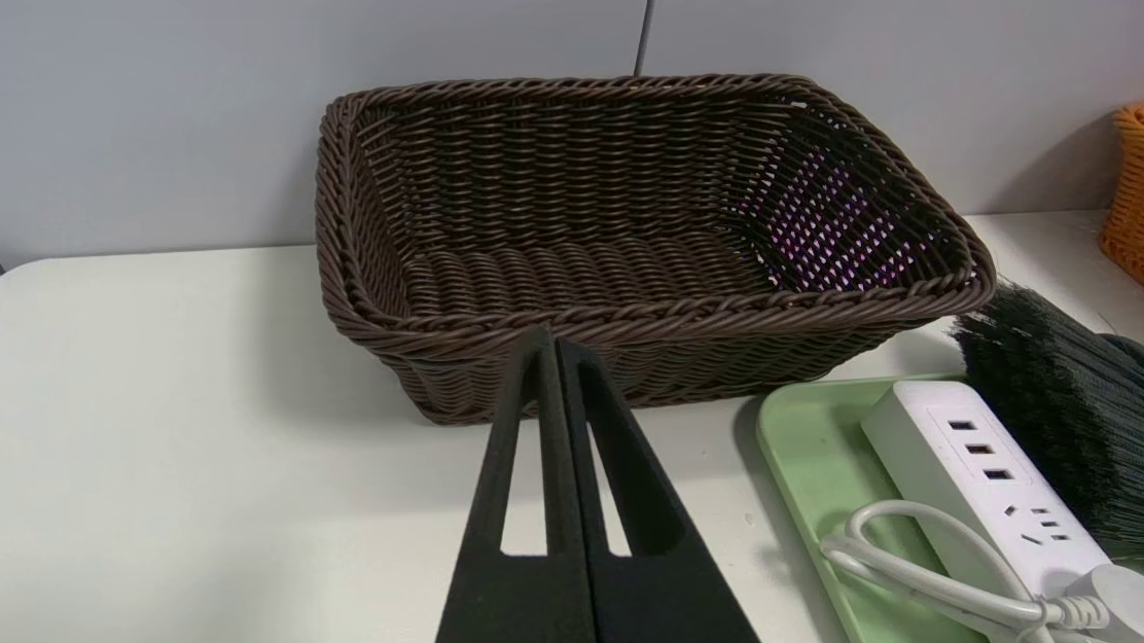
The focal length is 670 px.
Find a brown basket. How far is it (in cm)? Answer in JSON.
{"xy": [683, 217], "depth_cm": 44.2}
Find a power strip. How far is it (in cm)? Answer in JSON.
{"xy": [957, 464], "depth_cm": 29.5}
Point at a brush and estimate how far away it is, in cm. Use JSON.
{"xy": [1062, 379], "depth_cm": 30.3}
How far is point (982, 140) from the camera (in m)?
0.449
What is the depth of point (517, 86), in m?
0.374
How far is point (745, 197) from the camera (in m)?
0.433
